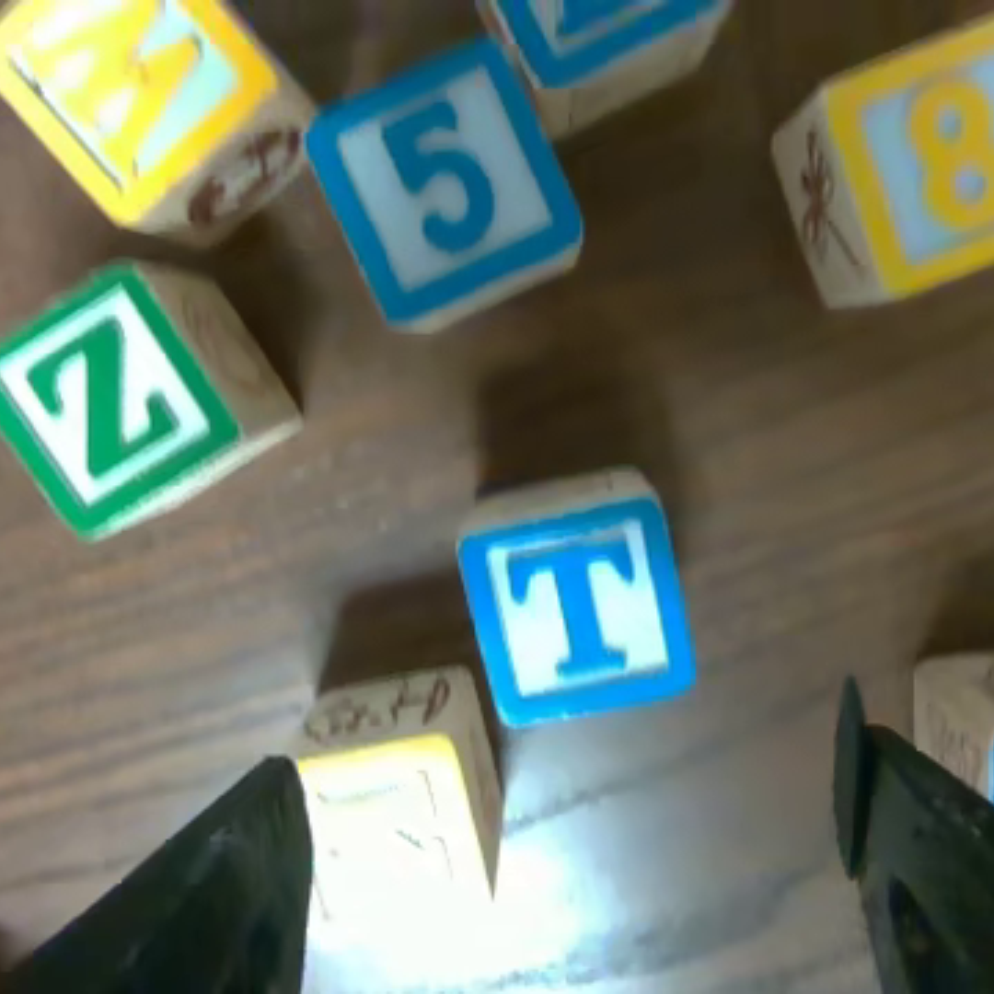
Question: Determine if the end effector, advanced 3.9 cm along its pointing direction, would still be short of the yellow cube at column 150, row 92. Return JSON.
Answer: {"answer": true}

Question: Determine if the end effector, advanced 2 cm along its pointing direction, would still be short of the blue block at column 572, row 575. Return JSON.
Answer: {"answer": true}

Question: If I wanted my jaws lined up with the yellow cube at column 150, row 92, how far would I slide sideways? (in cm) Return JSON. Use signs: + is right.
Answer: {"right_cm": -5}

